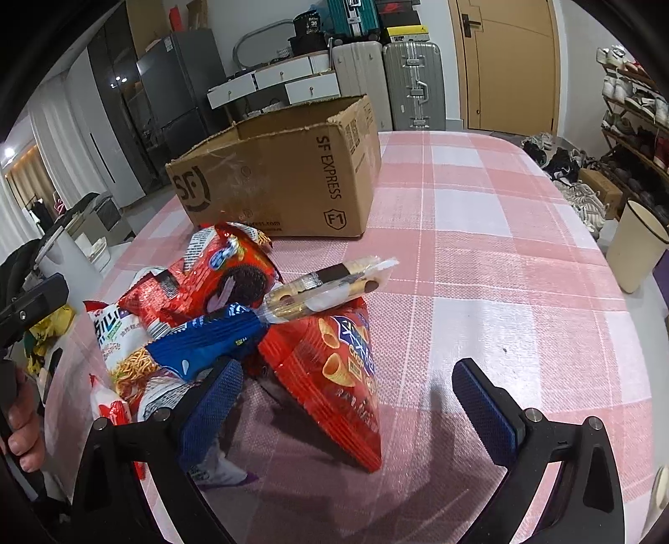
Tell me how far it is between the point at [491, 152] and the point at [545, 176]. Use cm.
10.2

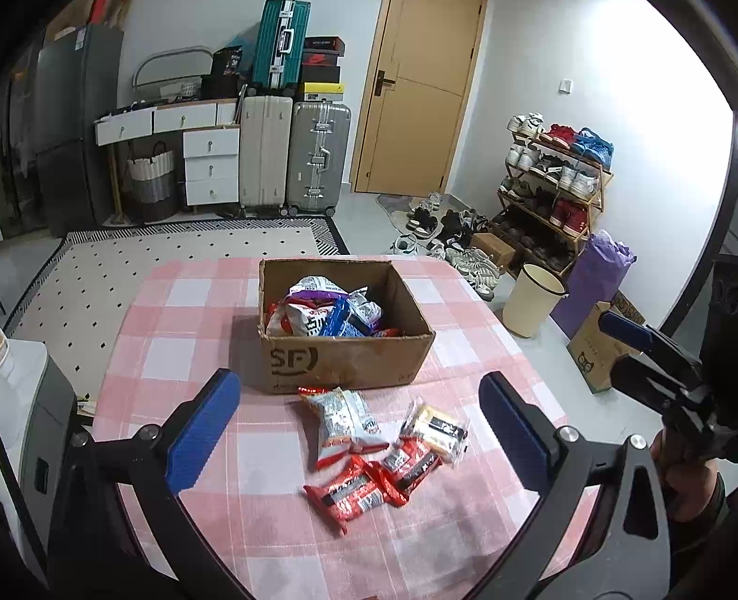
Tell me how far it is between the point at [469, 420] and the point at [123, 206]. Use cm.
239.4

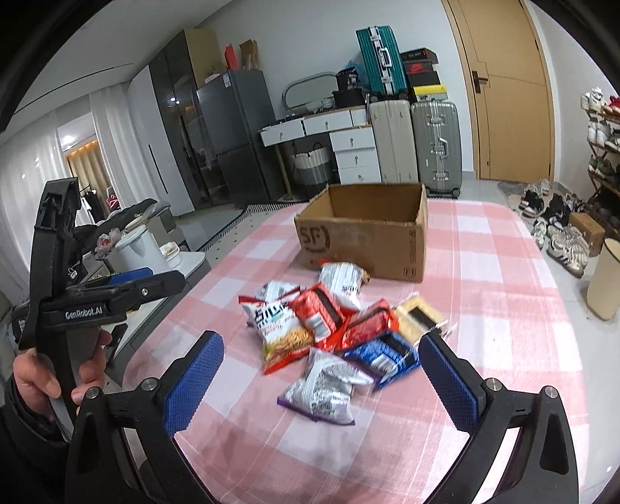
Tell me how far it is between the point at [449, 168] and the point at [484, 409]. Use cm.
199.4

